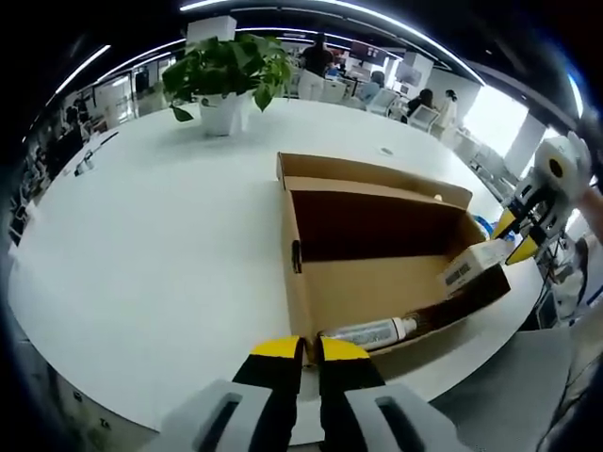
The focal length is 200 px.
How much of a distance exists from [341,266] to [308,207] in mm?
92

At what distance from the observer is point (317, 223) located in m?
0.225

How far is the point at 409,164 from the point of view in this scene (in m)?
0.521

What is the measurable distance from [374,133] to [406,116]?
2.527 metres

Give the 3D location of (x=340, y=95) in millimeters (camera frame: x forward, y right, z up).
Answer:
(2283, 438, 2216)

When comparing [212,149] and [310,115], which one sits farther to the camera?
[310,115]

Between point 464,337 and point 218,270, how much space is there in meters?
0.362

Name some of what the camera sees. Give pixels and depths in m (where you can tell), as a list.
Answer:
- tube [372,331]: 0.176 m
- potted plant [226,80]
- carton [476,266]: 0.135 m

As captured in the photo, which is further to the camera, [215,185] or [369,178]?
[369,178]

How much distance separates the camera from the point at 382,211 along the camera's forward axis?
0.749 ft

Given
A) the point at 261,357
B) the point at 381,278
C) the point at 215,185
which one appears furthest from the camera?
the point at 215,185

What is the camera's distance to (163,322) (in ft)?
0.545

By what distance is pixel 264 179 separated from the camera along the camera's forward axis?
1.116 feet

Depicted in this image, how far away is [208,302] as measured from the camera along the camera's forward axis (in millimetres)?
194

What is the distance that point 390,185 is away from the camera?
1.231 ft

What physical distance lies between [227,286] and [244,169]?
0.243m

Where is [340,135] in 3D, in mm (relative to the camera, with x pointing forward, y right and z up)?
(547, 93, 347)

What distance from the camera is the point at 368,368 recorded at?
75mm
